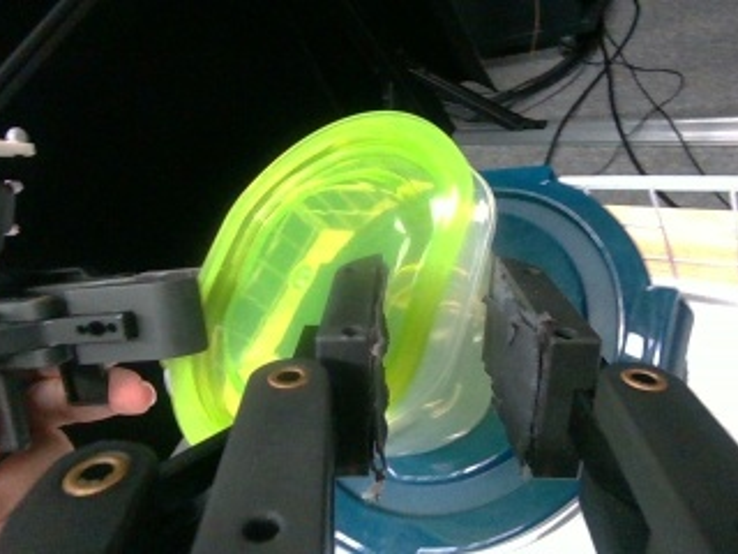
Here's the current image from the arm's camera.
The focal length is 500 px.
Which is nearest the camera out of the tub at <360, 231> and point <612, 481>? point <612, 481>
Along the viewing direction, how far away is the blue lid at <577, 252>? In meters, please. 0.169
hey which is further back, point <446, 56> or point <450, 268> point <446, 56>
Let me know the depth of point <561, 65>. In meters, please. 1.714
